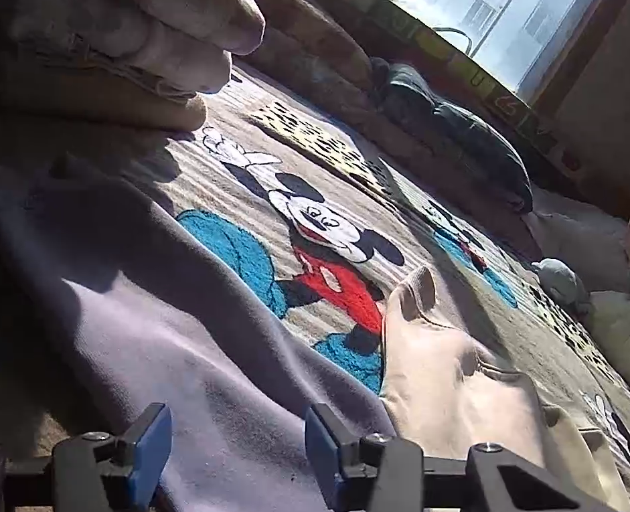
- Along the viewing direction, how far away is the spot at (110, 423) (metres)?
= 0.151
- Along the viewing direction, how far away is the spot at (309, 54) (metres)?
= 1.277
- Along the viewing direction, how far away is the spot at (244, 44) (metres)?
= 0.399
